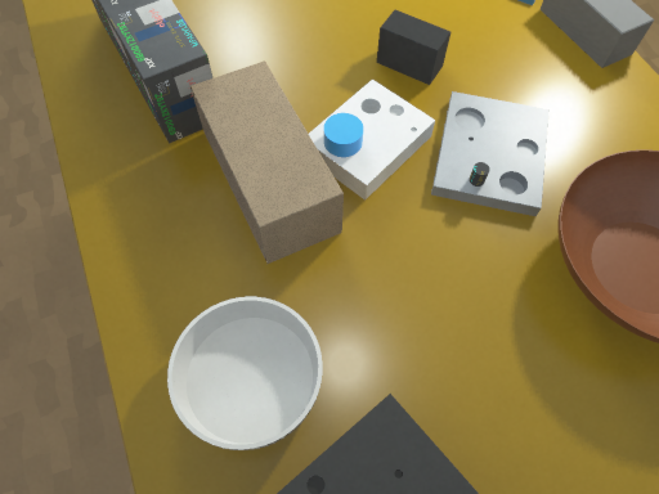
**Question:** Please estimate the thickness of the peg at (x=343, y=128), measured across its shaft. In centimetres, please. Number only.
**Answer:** 4.2

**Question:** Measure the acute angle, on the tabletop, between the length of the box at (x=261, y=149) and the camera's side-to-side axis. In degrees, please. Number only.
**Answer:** 64

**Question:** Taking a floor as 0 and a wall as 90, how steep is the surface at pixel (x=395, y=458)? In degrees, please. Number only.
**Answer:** 0

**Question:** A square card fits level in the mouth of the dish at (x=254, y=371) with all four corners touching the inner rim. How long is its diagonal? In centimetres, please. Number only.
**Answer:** 12.6

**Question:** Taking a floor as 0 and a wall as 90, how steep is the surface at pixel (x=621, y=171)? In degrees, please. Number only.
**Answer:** 54

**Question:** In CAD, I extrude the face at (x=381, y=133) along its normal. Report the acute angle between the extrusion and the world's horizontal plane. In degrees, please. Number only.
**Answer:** 90

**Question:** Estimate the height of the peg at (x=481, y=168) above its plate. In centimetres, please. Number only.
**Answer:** 2.1

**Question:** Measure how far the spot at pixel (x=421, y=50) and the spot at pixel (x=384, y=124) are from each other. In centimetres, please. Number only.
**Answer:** 10.6

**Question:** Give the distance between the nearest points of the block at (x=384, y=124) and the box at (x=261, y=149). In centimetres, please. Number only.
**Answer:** 0.6

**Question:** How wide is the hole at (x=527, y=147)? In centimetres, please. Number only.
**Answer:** 2.4

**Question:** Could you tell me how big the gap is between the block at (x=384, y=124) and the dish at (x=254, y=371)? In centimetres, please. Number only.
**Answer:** 15.6

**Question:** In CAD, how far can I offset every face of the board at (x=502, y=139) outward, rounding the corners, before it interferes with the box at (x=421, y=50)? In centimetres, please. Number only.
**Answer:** 3.3

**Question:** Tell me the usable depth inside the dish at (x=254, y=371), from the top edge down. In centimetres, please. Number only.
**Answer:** 3.1

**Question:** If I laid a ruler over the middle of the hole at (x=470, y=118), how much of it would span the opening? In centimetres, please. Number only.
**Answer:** 3.4

